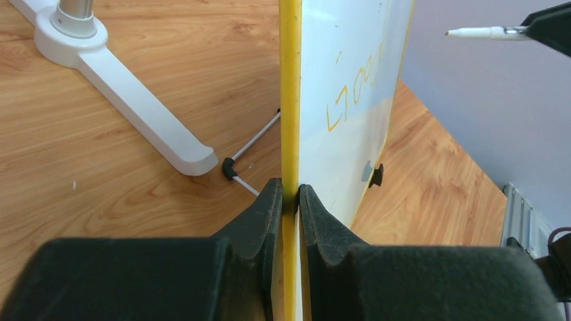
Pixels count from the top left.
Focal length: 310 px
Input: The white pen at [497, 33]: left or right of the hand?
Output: right
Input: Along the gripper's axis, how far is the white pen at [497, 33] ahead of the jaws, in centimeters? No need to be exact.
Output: 13
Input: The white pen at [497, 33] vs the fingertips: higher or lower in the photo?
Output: higher
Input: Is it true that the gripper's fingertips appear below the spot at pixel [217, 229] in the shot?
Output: no
